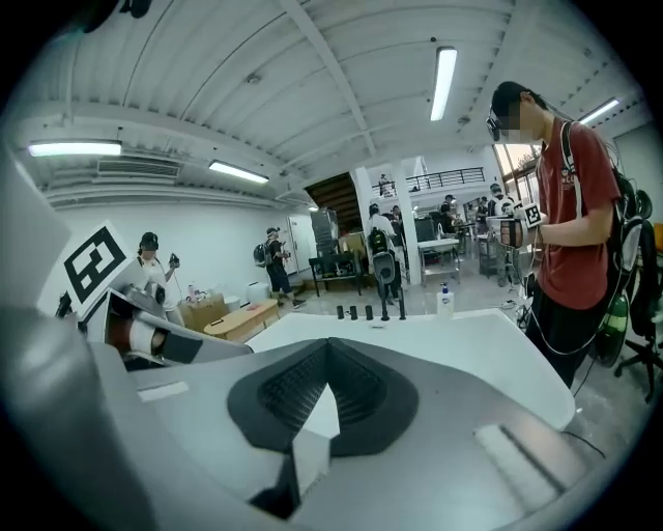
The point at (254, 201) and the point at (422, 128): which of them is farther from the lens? The point at (254, 201)
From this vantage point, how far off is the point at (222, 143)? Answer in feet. ~5 feet
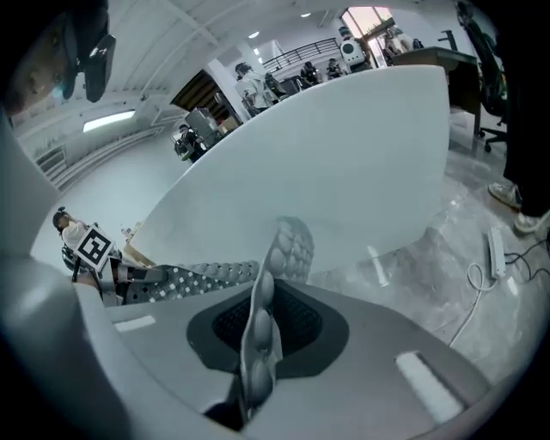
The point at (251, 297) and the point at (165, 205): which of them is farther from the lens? The point at (165, 205)
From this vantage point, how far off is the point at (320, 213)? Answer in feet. ~1 foot
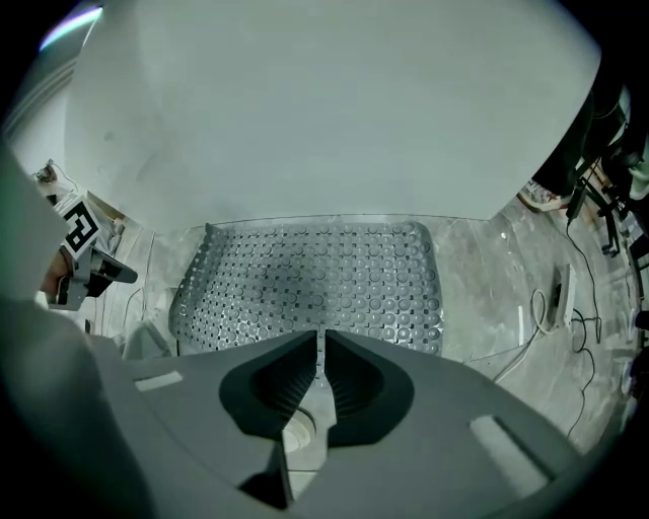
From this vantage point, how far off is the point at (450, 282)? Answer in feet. ~1 foot
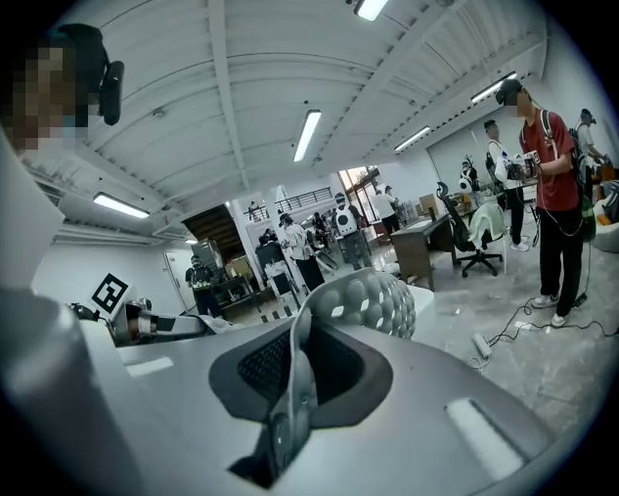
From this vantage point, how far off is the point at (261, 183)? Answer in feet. ~9 feet
